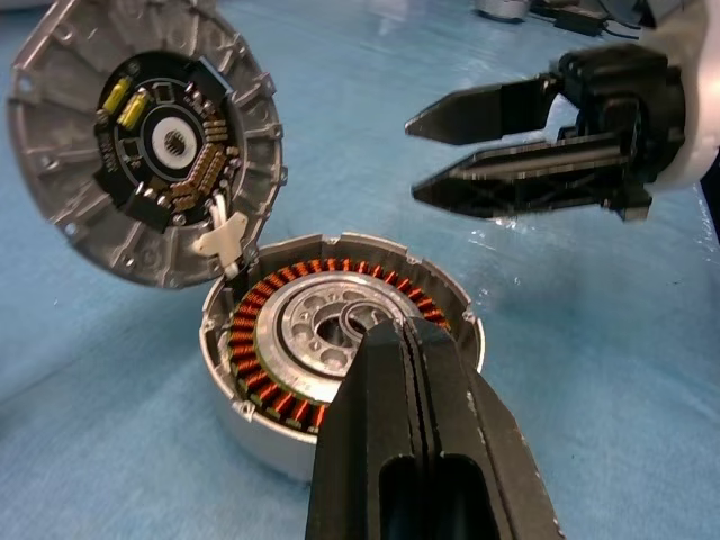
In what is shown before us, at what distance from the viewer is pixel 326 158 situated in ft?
1.024

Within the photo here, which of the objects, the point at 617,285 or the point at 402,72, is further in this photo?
the point at 402,72

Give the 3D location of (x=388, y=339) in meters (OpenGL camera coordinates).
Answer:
(0.006, -0.013, -0.088)

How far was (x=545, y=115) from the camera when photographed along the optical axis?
217 millimetres

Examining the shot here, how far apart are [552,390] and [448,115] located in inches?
5.64

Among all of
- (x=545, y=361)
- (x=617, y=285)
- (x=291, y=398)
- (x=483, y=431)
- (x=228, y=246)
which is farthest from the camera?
(x=617, y=285)

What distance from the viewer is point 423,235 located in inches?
10.00

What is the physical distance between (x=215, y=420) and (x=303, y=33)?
1.582ft

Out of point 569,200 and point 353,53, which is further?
point 353,53

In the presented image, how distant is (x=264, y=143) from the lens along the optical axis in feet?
0.565

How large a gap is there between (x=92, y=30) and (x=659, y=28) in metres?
0.188

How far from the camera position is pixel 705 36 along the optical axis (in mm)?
143

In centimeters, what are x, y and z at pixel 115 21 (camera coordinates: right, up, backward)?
(-6.6, 6.9, -11.8)

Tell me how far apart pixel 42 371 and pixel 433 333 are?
155 mm

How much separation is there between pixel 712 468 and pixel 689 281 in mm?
133

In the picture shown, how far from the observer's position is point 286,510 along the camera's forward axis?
0.454 feet

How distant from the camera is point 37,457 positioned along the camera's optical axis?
141 millimetres

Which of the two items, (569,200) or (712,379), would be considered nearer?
(569,200)

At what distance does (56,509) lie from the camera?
0.429 ft

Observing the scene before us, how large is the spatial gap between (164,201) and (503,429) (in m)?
0.125

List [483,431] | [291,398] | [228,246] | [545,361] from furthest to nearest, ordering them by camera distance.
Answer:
[545,361] → [228,246] → [291,398] → [483,431]

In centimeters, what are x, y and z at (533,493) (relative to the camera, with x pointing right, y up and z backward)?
(2.3, -2.9, -5.8)

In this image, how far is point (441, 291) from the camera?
17.4 cm
